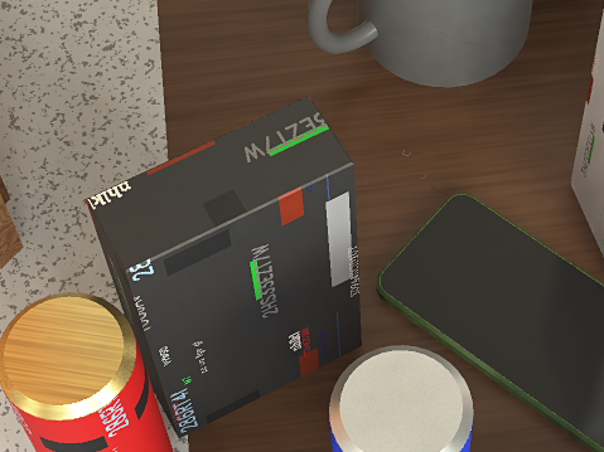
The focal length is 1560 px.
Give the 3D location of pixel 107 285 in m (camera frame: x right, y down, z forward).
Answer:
(-0.093, 0.028, 0.752)

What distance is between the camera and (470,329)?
2.366 ft

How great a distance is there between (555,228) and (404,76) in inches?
4.52

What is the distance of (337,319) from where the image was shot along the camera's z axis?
0.691 m

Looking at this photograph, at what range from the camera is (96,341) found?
1.929 ft

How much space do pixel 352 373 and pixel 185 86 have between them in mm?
275

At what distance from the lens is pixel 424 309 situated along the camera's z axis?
72.7 centimetres

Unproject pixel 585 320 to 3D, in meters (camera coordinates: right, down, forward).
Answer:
(0.132, 0.044, 0.720)

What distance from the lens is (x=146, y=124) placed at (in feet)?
2.615

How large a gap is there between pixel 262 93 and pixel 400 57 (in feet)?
0.240

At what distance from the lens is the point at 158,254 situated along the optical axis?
22.54 inches

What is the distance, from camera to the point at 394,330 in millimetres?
732

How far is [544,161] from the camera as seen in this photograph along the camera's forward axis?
774 mm

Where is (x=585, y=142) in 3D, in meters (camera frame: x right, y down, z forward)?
(0.132, -0.039, 0.722)

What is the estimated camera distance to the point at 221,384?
0.686 metres
